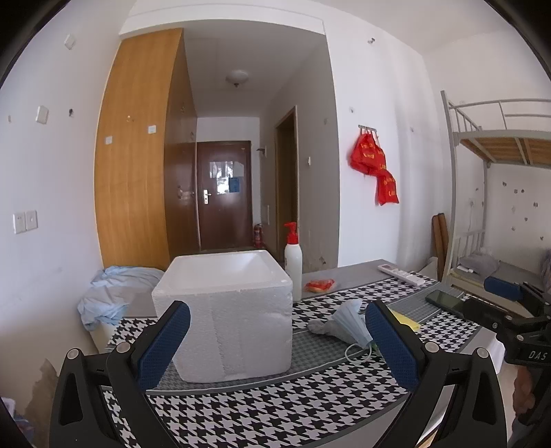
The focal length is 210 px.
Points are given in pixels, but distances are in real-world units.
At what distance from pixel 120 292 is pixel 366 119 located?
2.203m

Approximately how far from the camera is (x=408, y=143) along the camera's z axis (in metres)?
1.658

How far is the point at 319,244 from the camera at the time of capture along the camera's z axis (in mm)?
1927

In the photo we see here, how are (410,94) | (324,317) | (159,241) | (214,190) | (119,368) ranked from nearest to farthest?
(119,368), (324,317), (159,241), (410,94), (214,190)

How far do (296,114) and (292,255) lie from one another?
2.142 m

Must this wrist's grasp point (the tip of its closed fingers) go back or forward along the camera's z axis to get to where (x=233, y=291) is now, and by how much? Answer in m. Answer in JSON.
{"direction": "forward", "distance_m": 0.110}

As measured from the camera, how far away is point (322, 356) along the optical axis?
12.86 inches

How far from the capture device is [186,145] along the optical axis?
2263 mm

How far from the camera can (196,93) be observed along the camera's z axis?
2.380 m

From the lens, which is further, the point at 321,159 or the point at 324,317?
the point at 321,159

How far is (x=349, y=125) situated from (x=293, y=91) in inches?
44.41

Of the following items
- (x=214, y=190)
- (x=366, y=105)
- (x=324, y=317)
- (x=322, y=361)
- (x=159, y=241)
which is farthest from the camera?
(x=214, y=190)

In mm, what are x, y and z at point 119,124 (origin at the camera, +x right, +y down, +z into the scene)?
(-1138, -828, 1043)

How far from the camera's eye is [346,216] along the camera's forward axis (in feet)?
5.199

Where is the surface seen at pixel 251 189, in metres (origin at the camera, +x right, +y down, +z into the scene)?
(-0.485, -0.950, 3.917)

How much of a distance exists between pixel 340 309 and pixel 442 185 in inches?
100.79

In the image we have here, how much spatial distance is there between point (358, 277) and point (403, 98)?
210.3 cm

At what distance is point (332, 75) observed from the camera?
1318 mm

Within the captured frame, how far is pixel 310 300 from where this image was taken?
533 mm

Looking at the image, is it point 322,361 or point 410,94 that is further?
point 410,94

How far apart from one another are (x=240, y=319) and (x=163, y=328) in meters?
0.179

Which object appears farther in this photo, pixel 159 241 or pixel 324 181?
pixel 324 181

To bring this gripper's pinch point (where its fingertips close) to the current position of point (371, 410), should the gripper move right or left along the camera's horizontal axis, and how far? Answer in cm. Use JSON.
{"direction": "right", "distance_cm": 12.8}

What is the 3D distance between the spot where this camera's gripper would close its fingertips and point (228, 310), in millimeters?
136

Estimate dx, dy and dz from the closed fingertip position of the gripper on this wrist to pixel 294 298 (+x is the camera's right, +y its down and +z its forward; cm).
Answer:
(4.4, 11.4, 39.1)

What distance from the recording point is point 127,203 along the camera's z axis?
1.196 m

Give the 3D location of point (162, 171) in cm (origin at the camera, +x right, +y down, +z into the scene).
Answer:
(-78.2, -46.1, 123.5)
